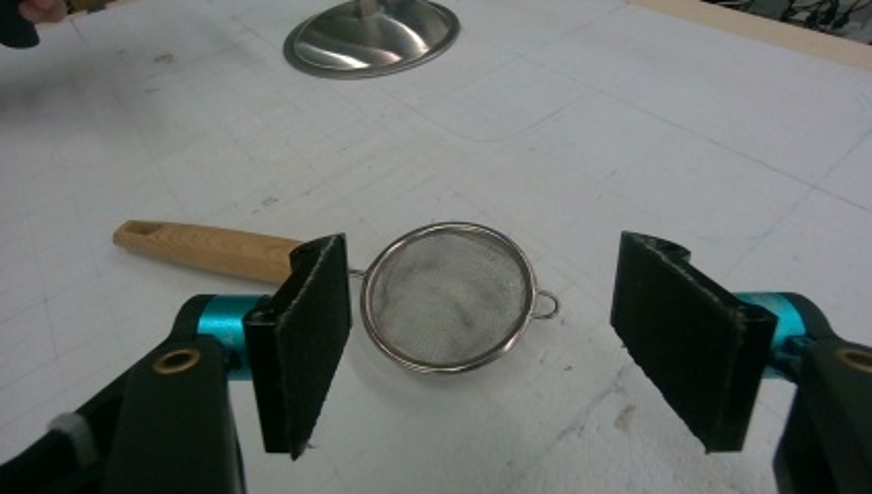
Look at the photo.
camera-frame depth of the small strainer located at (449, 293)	18.9 cm
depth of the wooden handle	19.5 cm
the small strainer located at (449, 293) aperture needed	6.9 cm
